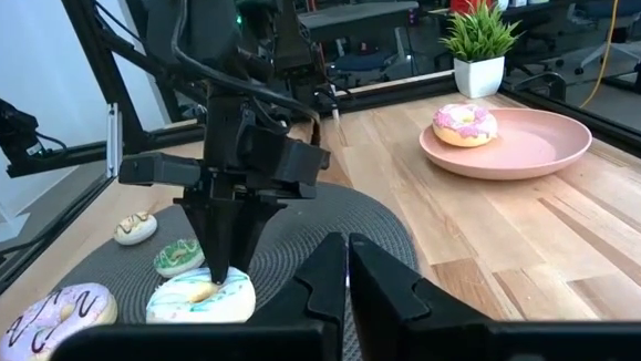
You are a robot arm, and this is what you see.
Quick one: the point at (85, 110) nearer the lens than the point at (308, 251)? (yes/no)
no

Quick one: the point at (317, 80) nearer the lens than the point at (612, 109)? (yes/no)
yes

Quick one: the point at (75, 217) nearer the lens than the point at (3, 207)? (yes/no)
yes

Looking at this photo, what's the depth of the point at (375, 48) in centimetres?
277 cm

